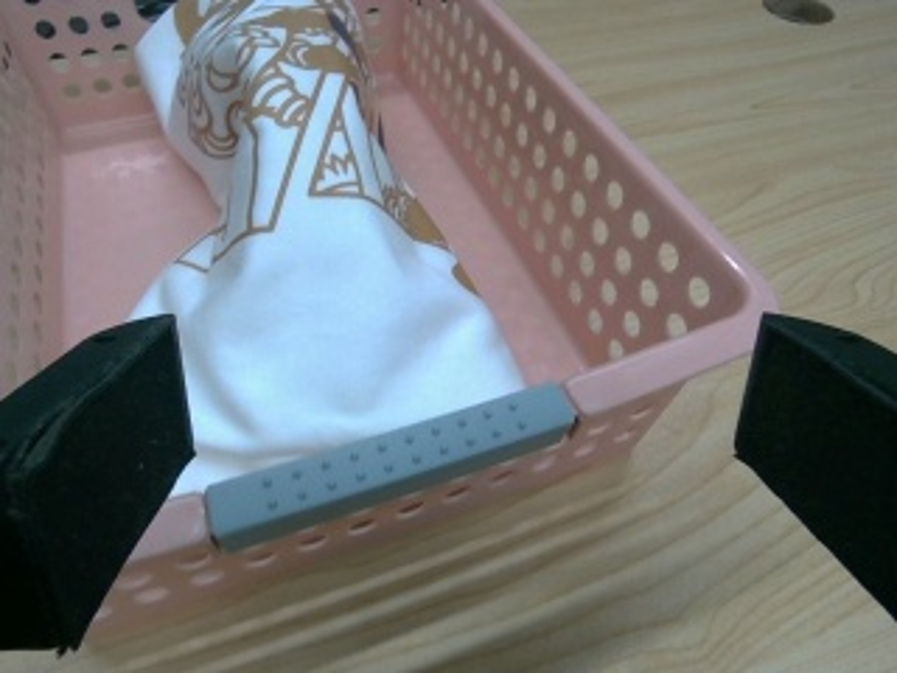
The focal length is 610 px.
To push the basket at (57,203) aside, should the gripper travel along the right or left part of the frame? left
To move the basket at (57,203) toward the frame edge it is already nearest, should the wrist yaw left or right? right
